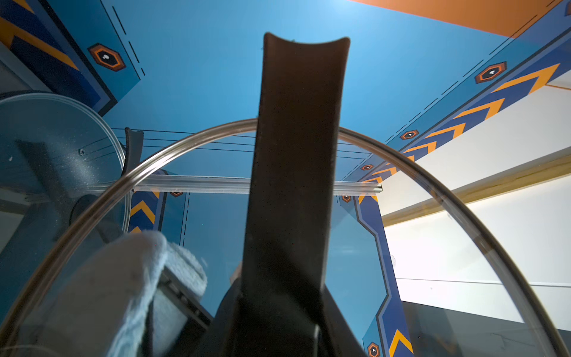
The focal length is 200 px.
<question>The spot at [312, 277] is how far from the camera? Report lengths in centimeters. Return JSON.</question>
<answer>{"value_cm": 7.1}</answer>
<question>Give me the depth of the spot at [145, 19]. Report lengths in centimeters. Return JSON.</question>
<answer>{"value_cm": 27.2}</answer>
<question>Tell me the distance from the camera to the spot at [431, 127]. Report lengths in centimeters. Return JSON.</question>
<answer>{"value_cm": 53.2}</answer>
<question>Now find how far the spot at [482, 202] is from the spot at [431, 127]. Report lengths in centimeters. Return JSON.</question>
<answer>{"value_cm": 137.8}</answer>
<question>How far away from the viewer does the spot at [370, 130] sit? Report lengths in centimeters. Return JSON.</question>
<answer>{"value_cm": 52.9}</answer>
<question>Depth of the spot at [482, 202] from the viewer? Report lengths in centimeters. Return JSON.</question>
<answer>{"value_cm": 140.1}</answer>
